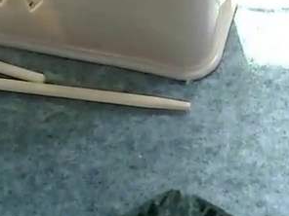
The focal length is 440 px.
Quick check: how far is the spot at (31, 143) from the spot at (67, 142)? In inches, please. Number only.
0.6
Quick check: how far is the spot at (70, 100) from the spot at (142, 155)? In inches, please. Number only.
1.8
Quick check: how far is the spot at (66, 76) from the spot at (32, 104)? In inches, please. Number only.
0.8
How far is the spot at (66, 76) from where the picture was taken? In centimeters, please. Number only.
22.8
